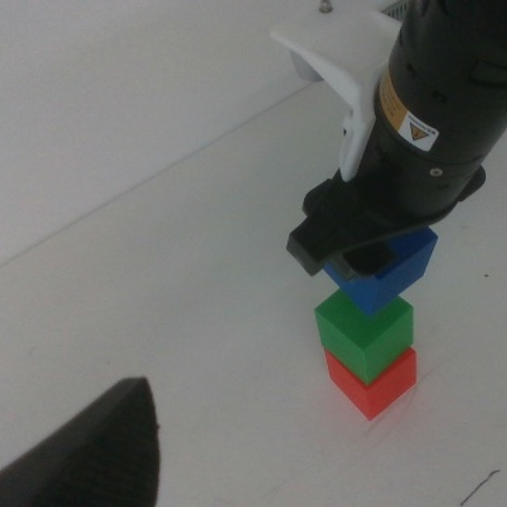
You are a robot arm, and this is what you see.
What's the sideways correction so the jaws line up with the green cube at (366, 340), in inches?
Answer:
Right by 0.7 inches
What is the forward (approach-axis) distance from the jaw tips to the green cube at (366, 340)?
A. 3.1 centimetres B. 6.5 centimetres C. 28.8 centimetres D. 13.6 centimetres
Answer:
C
